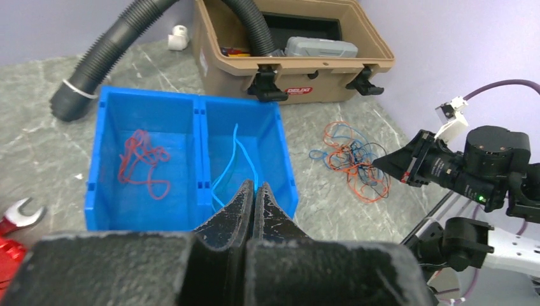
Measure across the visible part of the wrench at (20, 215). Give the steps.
Real size ≈ 4.4 cm
Endpoints: (16, 201), (25, 228)
Size in pixels = √((25 − 16)² + (228 − 201)²) = 28 px
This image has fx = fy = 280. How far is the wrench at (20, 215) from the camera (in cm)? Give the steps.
Depth = focal length × real size / size in pixels = 280 × 4.4 / 28 = 44.0 cm
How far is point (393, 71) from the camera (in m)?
0.806
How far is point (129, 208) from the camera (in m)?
0.460
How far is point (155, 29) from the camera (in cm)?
63.6
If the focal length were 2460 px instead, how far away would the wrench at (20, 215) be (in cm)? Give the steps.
Depth = focal length × real size / size in pixels = 2460 × 4.4 / 28 = 386.6 cm
